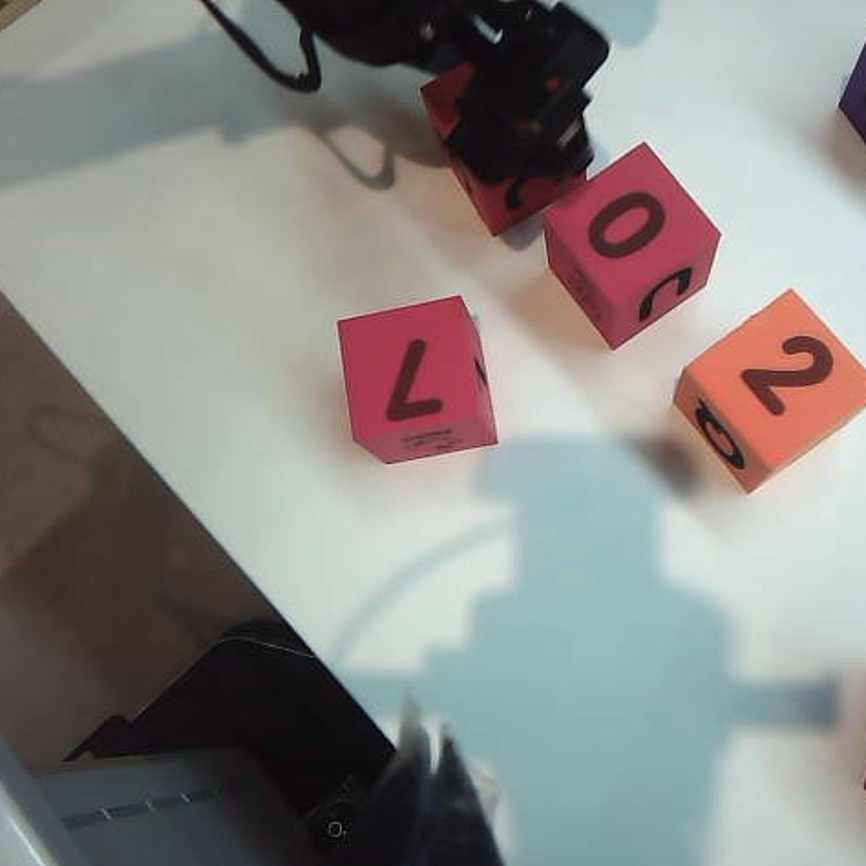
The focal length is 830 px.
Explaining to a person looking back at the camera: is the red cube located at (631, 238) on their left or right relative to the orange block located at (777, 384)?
right

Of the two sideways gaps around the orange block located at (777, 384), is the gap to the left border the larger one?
yes

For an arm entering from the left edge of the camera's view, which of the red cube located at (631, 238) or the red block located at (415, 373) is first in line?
the red block

